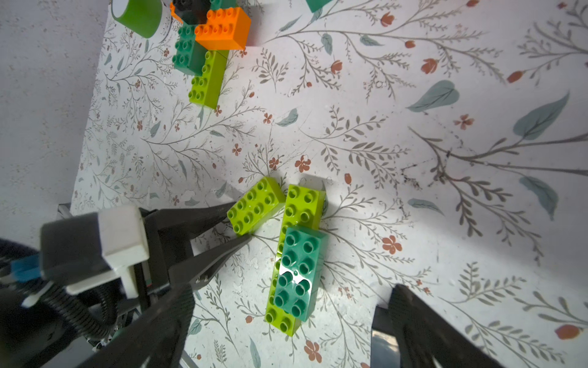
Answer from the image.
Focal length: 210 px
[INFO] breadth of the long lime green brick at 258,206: 3 centimetres.
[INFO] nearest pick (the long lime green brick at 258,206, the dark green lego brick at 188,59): The long lime green brick.
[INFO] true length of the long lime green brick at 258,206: 7 centimetres.
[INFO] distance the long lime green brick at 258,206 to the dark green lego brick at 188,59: 19 centimetres.
